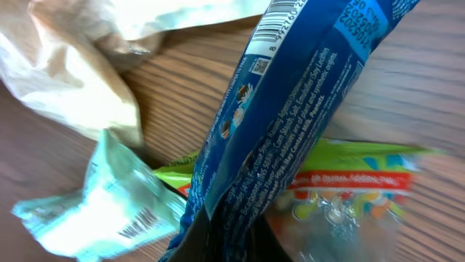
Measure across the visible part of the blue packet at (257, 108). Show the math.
Actual size ≈ 3.8 cm
Endpoints: (228, 88), (313, 146)
Size in the image = sqrt((313 - 228)^2 + (146 - 88)^2) = 103 px
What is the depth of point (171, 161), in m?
0.171
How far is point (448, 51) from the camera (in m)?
0.110
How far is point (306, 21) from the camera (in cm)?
7.9
